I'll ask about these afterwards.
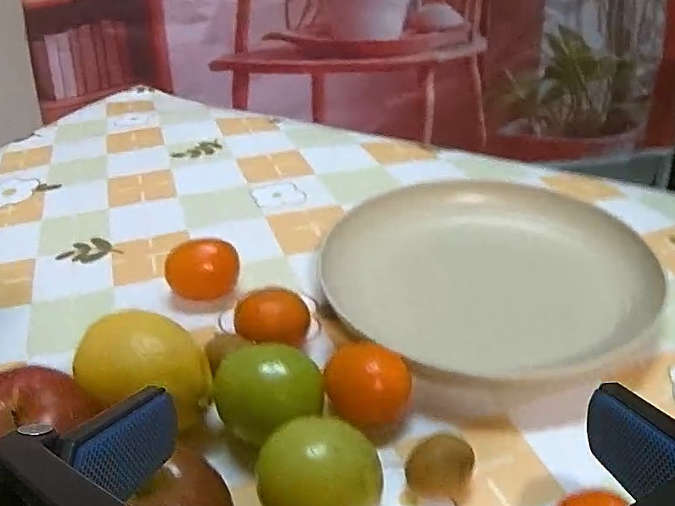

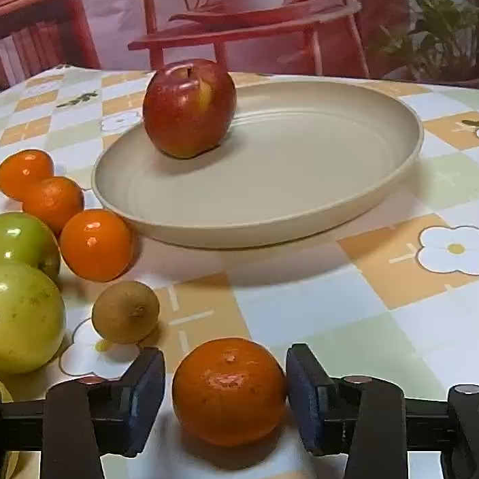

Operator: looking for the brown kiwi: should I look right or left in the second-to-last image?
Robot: right
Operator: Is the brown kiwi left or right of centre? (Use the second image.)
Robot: left
